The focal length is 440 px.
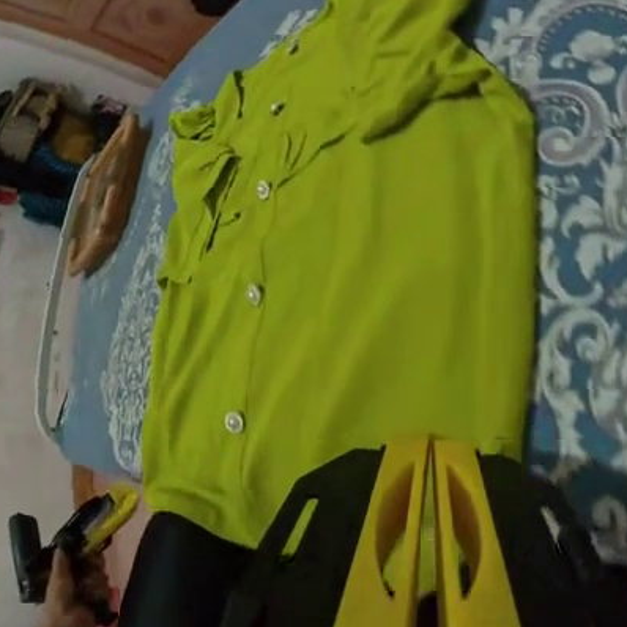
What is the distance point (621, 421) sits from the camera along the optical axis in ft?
0.701

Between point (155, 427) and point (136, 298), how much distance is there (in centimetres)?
41.7

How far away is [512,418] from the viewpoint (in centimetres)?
25.6

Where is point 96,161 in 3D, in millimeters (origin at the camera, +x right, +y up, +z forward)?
(-796, 585, 1567)

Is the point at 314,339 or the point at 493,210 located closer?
the point at 493,210

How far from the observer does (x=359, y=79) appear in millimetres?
532

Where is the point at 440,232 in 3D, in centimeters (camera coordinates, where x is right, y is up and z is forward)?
(10.1, 7.0, 36.2)

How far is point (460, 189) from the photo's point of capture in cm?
35.6

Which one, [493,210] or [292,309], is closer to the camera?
[493,210]

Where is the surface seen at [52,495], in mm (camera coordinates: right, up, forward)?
(-2411, -1391, 3463)

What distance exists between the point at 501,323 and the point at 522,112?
18.7 centimetres

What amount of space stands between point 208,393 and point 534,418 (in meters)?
0.466

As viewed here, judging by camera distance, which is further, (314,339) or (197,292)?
(197,292)

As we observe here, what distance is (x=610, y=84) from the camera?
0.287 meters

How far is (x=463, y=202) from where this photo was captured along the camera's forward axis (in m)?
0.350

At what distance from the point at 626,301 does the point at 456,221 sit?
0.503 feet

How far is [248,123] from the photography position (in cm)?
76.3

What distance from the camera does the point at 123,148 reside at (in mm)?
1284

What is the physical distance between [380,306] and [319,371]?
0.296ft

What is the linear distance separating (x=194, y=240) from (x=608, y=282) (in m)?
0.667

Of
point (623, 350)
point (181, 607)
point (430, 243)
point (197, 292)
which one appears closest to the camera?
point (623, 350)

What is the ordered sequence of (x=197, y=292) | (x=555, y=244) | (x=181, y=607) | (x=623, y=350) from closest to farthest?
(x=623, y=350)
(x=555, y=244)
(x=181, y=607)
(x=197, y=292)

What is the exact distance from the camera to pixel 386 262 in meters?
0.403
